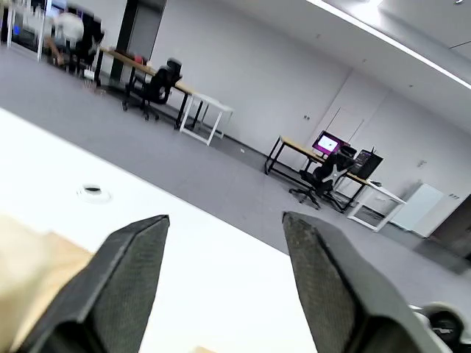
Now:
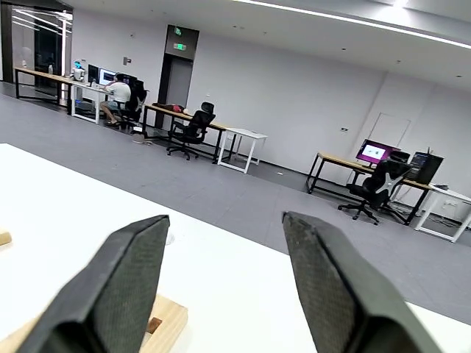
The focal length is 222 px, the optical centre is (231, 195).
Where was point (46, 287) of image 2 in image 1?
out of view
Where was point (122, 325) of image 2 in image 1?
on the gripper
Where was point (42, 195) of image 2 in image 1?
out of view
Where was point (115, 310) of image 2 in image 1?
on the gripper
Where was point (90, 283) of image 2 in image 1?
on the gripper
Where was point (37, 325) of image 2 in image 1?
on the gripper
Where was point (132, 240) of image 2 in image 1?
on the gripper
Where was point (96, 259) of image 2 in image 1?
on the gripper
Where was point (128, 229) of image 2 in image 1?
on the gripper
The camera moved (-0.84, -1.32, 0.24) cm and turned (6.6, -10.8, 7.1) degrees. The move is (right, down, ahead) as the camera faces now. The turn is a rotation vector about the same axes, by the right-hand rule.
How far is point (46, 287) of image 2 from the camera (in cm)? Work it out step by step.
Same point in image 1: out of view, so can't triangulate
Depth: about 28.1 cm
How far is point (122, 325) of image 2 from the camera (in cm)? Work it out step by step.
Same point in image 1: it moves with the camera, so can't triangulate
Depth: about 6.2 cm
